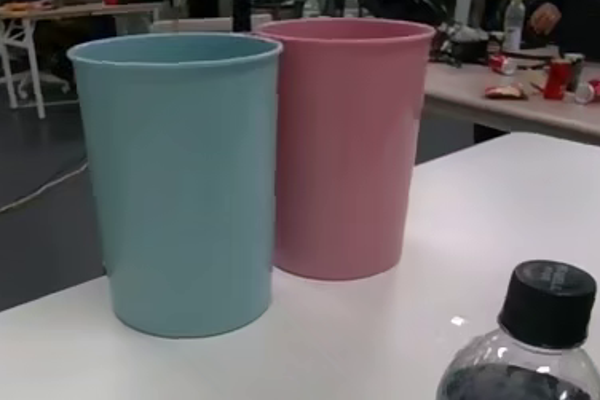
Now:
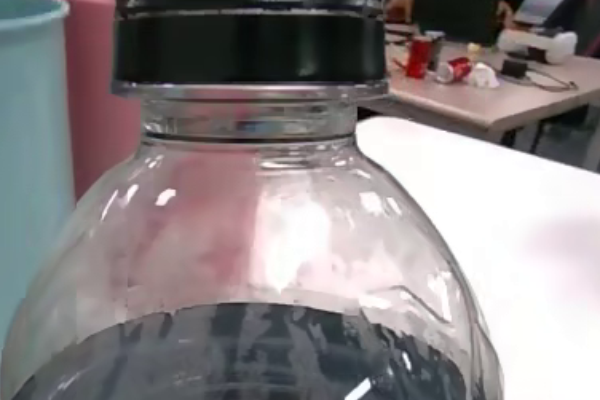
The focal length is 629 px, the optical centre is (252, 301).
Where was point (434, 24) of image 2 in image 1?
[574, 47]
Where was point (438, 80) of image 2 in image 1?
[577, 101]
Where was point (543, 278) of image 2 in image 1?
out of view
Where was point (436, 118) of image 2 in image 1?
[575, 136]
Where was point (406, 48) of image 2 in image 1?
[544, 72]
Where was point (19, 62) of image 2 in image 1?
[259, 83]
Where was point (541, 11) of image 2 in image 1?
out of view
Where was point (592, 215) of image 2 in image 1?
out of view
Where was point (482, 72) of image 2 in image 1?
out of view
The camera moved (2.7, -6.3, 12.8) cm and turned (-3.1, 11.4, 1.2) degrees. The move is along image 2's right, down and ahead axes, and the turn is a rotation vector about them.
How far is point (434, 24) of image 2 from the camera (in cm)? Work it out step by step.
In image 1: (574, 47)
Lens distortion: small
With the camera's turn undone = (574, 47) rotated by (3.1, -11.4, -1.2) degrees = (429, 22)
Parallax in x = 429 - 434 = -5 px, too small to triangulate
Estimated depth ≈ 221.6 cm
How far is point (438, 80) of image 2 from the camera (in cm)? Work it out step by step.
In image 1: (577, 101)
Lens distortion: small
With the camera's turn undone = (577, 101) rotated by (3.1, -11.4, -1.2) degrees = (432, 75)
Parallax in x = 432 - 438 = -6 px, too small to triangulate
Estimated depth ≈ 165.1 cm
